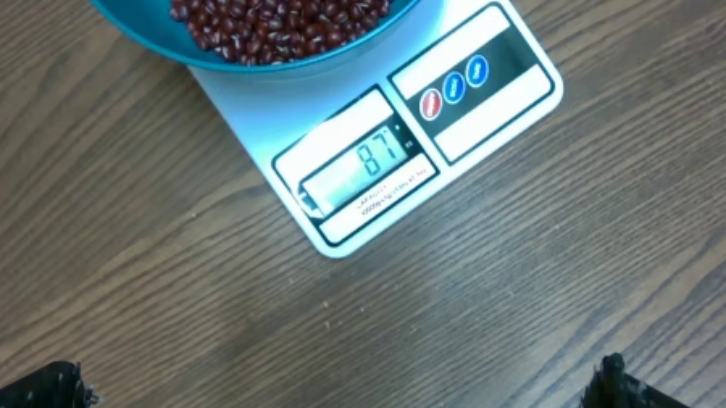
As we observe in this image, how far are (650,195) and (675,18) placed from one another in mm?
97

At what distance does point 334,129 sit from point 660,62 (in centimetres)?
17.8

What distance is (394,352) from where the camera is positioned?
0.914 ft

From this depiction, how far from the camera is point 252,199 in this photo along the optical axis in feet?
0.94

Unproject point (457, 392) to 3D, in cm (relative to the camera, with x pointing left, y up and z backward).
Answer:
(-4.9, -9.9, -27.6)

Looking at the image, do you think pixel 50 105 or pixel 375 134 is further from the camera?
pixel 50 105

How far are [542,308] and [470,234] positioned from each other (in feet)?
0.18

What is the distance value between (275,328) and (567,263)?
0.521ft

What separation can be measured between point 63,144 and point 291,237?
5.59 inches

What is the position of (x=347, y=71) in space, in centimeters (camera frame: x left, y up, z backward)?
(0.8, 6.7, -26.6)

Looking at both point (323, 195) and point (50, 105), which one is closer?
point (323, 195)

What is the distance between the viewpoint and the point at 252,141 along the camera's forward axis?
26.6 cm

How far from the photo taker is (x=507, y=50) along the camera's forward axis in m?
0.27

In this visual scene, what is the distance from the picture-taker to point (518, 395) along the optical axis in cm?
27.6

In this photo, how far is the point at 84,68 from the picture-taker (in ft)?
0.96

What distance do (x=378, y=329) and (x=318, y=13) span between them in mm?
162

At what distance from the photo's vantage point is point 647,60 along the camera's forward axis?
285 mm

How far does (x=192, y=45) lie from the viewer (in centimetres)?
23.9

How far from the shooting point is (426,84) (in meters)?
0.27

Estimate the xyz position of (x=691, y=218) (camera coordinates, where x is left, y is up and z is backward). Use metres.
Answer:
(-0.172, -0.008, -0.279)
